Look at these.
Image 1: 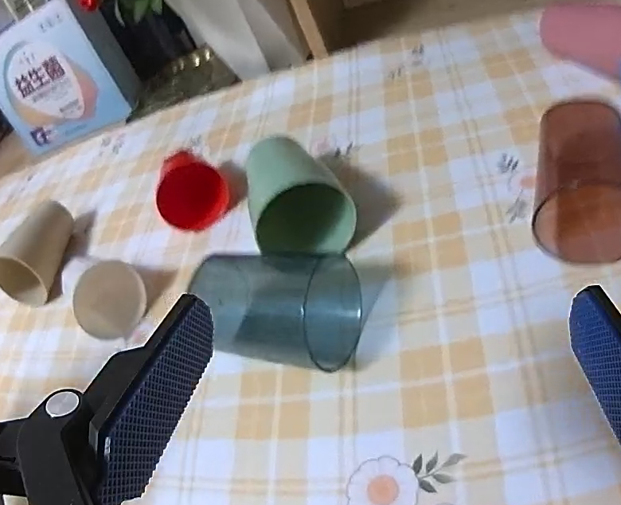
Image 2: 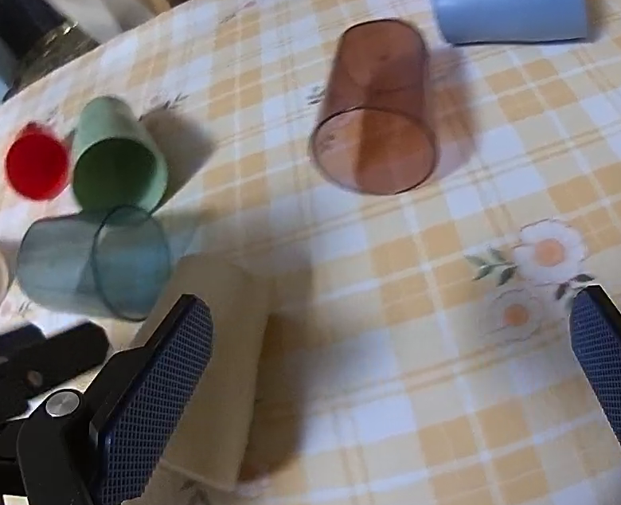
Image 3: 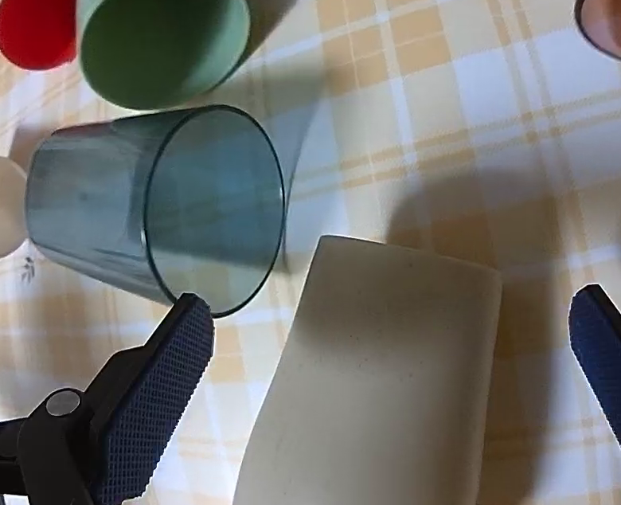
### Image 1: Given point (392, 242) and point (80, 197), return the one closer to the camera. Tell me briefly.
Should be point (392, 242).

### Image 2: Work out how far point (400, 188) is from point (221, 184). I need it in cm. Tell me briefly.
Approximately 12.9 cm.

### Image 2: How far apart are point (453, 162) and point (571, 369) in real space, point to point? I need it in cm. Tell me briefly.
Best guess: 14.1 cm.

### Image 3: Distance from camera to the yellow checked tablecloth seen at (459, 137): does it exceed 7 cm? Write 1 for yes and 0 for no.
1

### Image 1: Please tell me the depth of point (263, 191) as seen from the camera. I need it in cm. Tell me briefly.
Looks like 32.4 cm.

